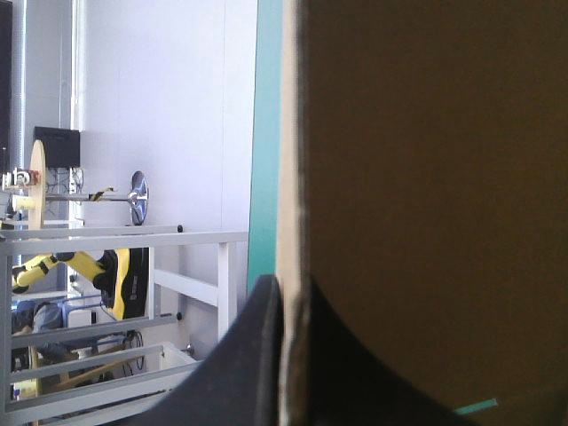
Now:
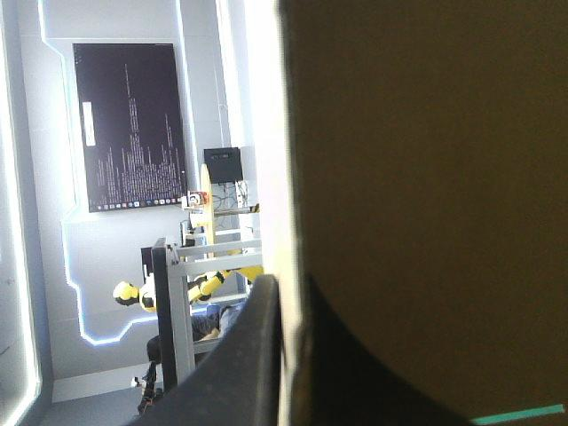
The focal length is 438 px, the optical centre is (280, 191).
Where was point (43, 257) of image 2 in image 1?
out of view
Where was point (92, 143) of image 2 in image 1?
out of view
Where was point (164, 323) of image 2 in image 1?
out of view
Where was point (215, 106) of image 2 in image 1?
[55, 80]
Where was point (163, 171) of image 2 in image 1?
out of view
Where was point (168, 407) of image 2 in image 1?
on the gripper
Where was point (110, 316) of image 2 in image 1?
out of view
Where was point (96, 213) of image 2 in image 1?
out of view
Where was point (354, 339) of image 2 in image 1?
on the gripper
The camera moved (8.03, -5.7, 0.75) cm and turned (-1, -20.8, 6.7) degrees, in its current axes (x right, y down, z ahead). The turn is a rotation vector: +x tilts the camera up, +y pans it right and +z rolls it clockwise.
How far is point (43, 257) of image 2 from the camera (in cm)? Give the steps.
In image 1: out of view, so can't triangulate
Depth ≈ 466.4 cm
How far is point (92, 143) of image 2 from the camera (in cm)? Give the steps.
In image 1: out of view, so can't triangulate
Depth ≈ 473.1 cm
